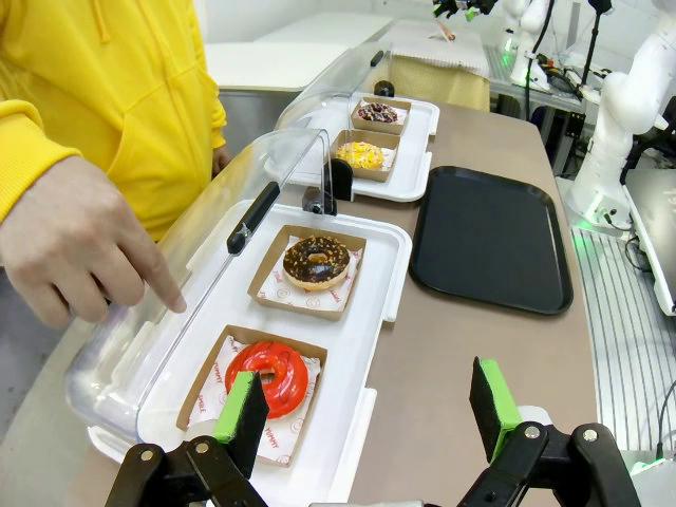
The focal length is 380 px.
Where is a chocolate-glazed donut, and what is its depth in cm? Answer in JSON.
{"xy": [315, 263], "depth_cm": 52.7}
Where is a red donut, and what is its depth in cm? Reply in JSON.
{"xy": [273, 358], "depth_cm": 40.7}
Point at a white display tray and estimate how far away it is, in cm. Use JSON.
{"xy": [320, 474], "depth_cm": 35.6}
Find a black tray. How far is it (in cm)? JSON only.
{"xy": [487, 243], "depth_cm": 60.8}
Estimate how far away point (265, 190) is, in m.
0.346
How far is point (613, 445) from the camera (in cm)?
8.1
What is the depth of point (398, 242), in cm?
57.6
